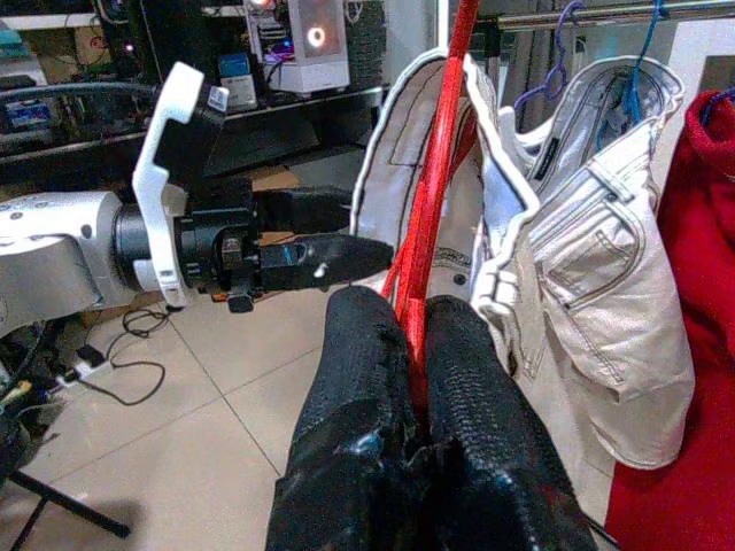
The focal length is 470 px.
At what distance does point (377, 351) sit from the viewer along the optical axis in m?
0.07

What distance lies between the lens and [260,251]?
23.7 centimetres

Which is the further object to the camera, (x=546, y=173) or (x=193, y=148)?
(x=546, y=173)

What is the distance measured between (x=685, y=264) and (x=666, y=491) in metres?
0.31

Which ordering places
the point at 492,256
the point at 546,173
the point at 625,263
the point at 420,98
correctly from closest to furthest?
the point at 492,256
the point at 420,98
the point at 625,263
the point at 546,173

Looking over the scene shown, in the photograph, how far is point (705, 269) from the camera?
0.47m

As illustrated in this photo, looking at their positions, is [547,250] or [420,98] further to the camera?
[547,250]

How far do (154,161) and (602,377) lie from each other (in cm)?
48.8

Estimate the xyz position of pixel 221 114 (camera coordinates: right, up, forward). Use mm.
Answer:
(-64, 69, 204)

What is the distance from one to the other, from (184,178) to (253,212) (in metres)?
0.04

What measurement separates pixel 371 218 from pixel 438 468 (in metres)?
0.19

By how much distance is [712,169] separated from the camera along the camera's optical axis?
469 mm

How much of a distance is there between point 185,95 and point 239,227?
65 millimetres

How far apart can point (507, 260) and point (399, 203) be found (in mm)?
130

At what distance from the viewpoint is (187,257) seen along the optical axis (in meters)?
0.22

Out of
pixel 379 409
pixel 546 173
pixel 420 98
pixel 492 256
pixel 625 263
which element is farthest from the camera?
pixel 546 173

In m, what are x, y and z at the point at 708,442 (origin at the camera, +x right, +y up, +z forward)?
(0.385, -0.194, 0.520)

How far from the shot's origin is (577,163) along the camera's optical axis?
0.61 meters

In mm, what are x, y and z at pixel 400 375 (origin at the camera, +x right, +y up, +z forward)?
(5, -15, 68)

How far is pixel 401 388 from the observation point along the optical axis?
0.07m

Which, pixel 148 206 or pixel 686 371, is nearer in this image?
pixel 148 206

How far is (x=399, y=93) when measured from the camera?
19.7 cm

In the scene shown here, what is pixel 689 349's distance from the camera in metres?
0.50
